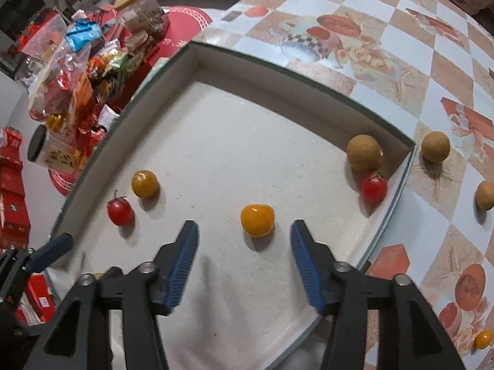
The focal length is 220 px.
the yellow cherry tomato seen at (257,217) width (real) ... 21 mm
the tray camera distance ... 174 mm
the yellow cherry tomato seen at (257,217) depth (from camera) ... 128 mm
